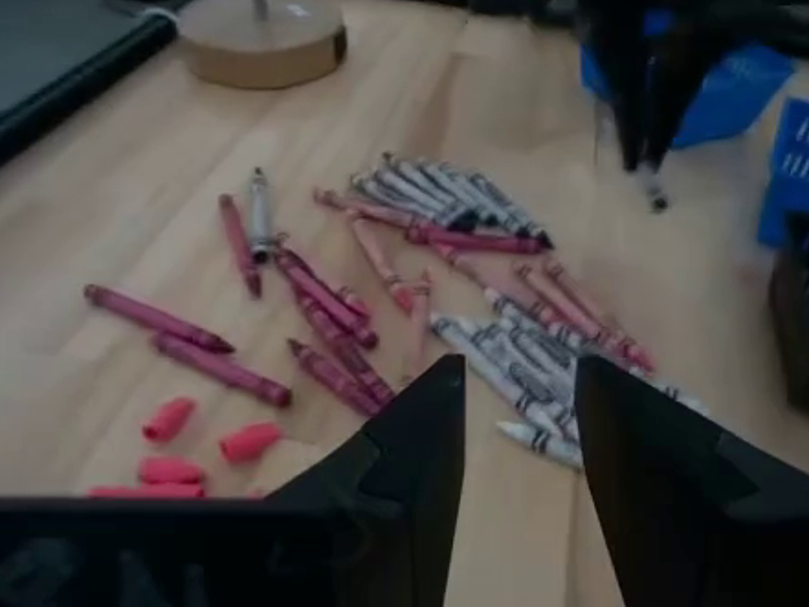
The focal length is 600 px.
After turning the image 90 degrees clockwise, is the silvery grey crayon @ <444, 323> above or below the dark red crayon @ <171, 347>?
Below.
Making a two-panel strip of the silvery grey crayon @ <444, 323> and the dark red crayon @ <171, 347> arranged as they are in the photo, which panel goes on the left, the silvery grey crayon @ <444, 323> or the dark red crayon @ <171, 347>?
The dark red crayon.
